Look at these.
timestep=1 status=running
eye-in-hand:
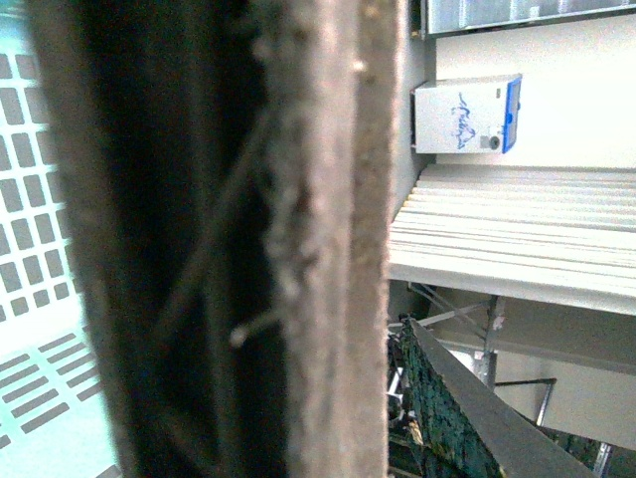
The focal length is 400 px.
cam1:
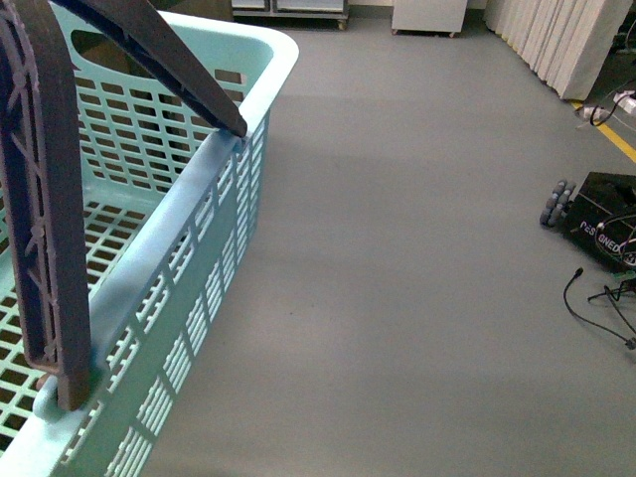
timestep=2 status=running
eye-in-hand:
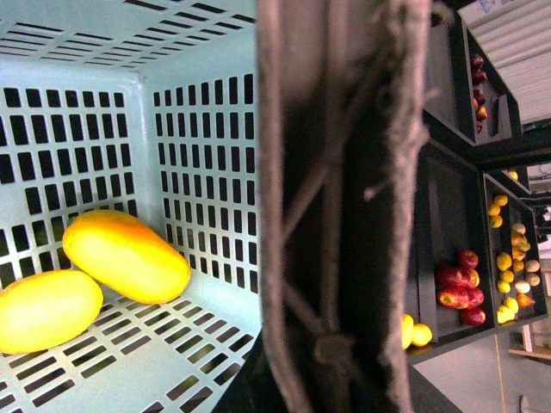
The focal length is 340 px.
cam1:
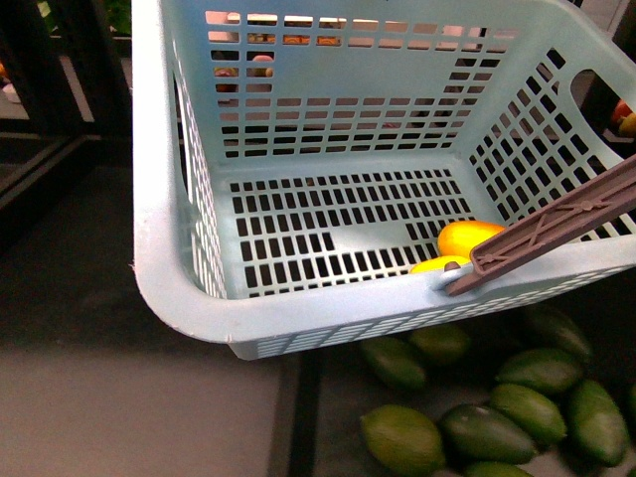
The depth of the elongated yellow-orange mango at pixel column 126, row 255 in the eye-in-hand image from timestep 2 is 27.6 cm.
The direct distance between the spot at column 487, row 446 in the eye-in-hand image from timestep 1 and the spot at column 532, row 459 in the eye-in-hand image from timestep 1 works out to 0.6 cm.
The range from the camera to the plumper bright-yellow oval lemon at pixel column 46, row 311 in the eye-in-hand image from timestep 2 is 24.4 cm.
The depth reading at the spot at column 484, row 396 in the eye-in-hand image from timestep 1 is 7.2 cm.
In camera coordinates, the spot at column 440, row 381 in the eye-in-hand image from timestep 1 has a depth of 7.5 cm.
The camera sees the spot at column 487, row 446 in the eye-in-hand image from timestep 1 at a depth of 6.1 cm.
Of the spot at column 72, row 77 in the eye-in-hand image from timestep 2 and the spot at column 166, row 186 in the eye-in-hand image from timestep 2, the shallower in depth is the spot at column 72, row 77 in the eye-in-hand image from timestep 2.
